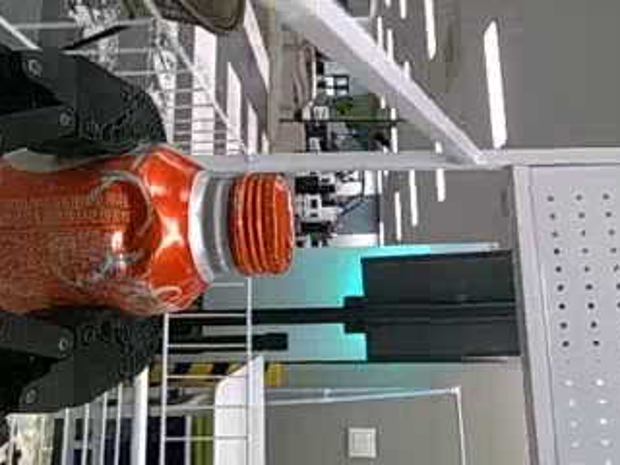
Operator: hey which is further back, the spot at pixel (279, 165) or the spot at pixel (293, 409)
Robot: spot at pixel (293, 409)
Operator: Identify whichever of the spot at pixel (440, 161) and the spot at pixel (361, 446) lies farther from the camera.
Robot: spot at pixel (361, 446)
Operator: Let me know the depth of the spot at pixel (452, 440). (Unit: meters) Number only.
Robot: 1.84
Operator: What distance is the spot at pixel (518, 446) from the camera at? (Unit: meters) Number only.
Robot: 1.84
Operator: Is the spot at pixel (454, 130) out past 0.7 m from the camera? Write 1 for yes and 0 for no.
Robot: 0
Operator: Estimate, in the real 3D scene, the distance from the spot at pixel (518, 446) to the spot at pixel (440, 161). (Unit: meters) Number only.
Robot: 1.95
